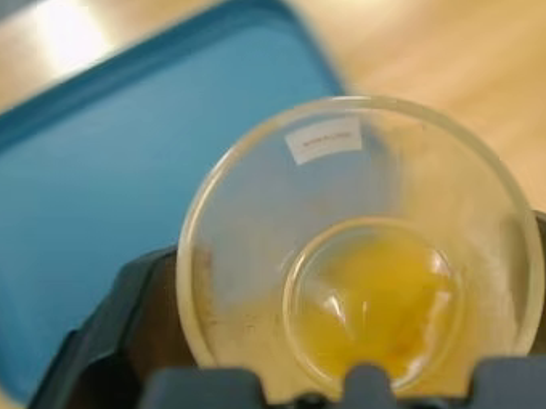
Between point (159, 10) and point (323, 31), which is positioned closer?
point (323, 31)

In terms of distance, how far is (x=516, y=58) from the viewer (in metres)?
0.26

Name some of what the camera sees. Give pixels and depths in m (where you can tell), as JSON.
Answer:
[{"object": "glass", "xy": [360, 246]}, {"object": "blue tray", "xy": [74, 190], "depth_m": 0.293}]

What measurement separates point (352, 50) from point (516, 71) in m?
0.09

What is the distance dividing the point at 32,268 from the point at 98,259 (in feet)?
0.12

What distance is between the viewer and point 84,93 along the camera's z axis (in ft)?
1.01

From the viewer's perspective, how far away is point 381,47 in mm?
279

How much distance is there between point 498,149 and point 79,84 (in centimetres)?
23.9

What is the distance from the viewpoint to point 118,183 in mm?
287

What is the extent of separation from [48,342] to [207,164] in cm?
12.6

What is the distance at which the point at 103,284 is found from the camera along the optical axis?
0.27m

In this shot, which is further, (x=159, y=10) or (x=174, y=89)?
(x=159, y=10)

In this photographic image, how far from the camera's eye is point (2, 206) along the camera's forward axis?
0.990ft

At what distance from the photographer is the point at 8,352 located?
272 millimetres

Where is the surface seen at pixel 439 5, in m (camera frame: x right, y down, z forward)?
(0.096, -0.114, 0.279)

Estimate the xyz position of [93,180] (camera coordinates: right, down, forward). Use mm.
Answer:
(-98, -12, 292)

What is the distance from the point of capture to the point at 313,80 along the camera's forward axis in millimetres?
278

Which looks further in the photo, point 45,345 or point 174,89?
point 174,89
